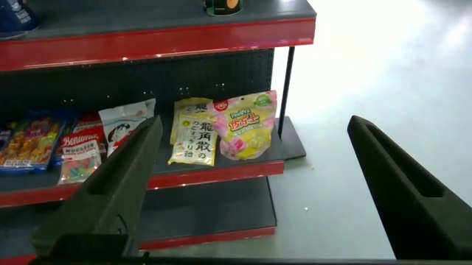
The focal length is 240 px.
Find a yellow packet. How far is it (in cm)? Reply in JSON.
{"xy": [243, 114], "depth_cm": 60.6}
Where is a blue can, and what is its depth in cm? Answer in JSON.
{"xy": [18, 19], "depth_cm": 33.7}
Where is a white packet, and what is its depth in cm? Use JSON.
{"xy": [122, 118], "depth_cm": 74.7}
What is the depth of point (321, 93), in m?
1.79
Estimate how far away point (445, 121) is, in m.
1.63
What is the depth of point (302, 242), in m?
1.14
